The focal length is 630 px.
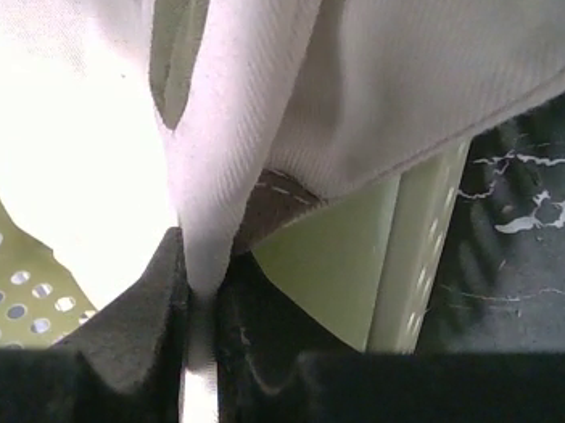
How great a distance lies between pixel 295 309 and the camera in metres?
0.10

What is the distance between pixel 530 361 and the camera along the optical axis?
3.5 cm

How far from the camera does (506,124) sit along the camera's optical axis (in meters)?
0.17

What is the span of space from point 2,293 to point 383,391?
290 millimetres

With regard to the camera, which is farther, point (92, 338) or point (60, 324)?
point (60, 324)

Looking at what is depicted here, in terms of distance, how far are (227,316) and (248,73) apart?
0.04 metres

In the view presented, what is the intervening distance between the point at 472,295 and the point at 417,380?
6.92 inches

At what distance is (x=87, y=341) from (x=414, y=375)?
5.5cm

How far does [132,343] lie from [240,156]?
36mm

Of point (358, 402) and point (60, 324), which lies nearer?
point (358, 402)

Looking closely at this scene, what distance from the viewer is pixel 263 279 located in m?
0.11

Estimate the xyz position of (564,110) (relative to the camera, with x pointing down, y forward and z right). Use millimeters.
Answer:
(-25, 160, 69)

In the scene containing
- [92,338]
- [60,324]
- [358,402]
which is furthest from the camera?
[60,324]

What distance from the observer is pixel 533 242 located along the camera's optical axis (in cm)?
18.2

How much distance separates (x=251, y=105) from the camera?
0.319ft

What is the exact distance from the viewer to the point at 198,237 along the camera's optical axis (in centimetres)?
11.1

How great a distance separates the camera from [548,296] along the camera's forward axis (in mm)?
189

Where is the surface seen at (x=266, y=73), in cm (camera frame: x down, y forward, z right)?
(-2.1, 9.5, -0.3)

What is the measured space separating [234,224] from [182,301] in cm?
1.8

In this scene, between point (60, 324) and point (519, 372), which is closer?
point (519, 372)

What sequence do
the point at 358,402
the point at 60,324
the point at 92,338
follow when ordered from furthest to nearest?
the point at 60,324 → the point at 92,338 → the point at 358,402

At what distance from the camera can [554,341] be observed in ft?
0.64

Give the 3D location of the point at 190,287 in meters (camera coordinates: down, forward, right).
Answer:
(0.013, 0.106, -0.016)
